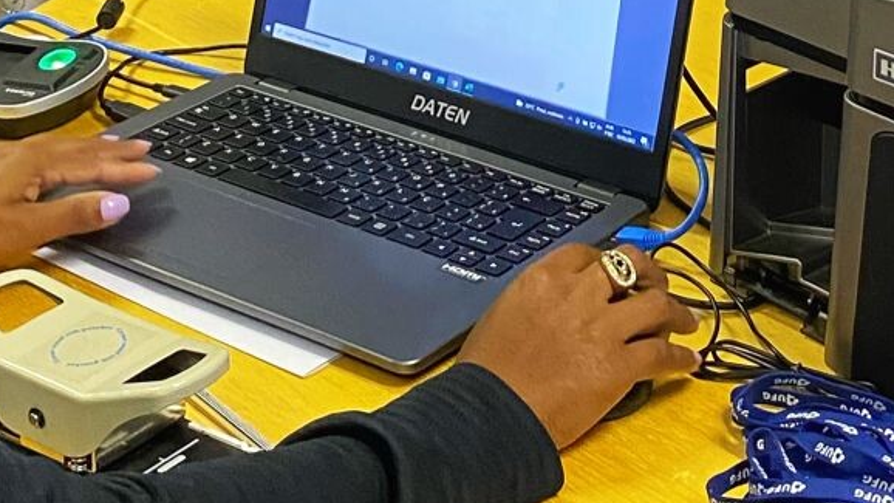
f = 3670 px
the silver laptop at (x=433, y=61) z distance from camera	2.1 meters
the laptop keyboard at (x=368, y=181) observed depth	2.0 meters
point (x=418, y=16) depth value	2.1 meters
